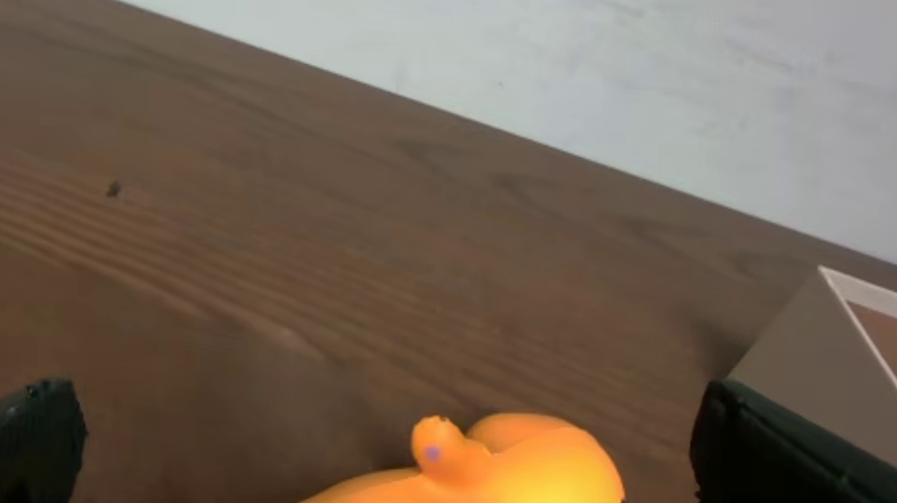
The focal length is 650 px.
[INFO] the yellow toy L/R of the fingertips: right
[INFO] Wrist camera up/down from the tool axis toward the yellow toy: down
